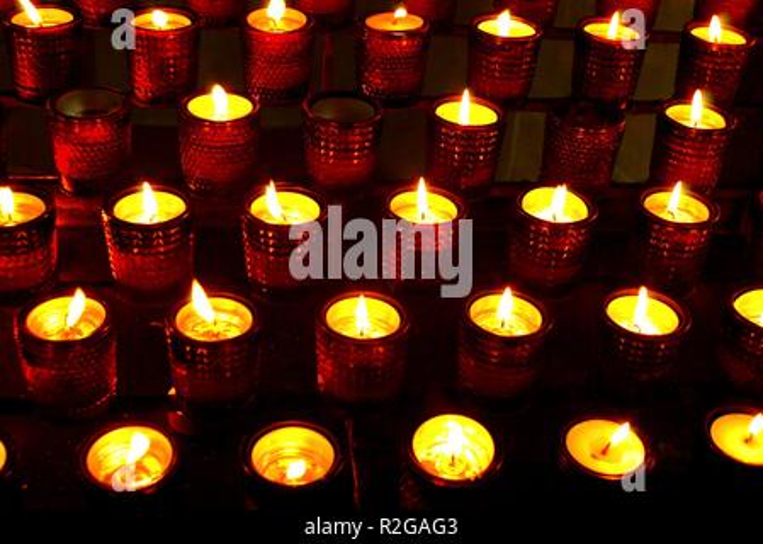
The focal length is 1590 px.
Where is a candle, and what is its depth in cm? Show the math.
Position in the image: (213, 354)
Endpoints: (211, 425), (214, 294)
Span in pixels = √((214 − 211)² + (425 − 294)²) = 131 px
Actual span ≈ 7.7 cm
Distance from the camera = focal length × actual span ÷ span in pixels = 1590 × 7.7 ÷ 131 = 93.5 cm
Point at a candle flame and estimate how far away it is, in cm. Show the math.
Position in the image: (422, 199)
Endpoints: (420, 177), (423, 220)
Span in pixels = √((423 − 420)² + (220 − 177)²) = 43 px
Actual span ≈ 2.7 cm
Distance from the camera = focal length × actual span ÷ span in pixels = 1590 × 2.7 ÷ 43 = 99.8 cm
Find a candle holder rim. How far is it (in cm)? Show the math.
Position in the image: (284, 424)
Endpoints: (240, 451), (344, 459)
Span in pixels = √((344 − 240)² + (459 − 451)²) = 104 px
Actual span ≈ 5.9 cm
Distance from the camera = focal length × actual span ÷ span in pixels = 1590 × 5.9 ÷ 104 = 90.2 cm
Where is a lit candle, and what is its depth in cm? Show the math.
Position in the image: (129, 459)
Endpoints: (85, 466), (174, 453)
Span in pixels = √((174 − 85)² + (466 − 453)²) = 90 px
Actual span ≈ 5.1 cm
Distance from the camera = focal length × actual span ÷ span in pixels = 1590 × 5.1 ÷ 90 = 90.1 cm
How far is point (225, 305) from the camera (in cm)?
96.7
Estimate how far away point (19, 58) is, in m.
1.043
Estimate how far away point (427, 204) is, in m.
1.042
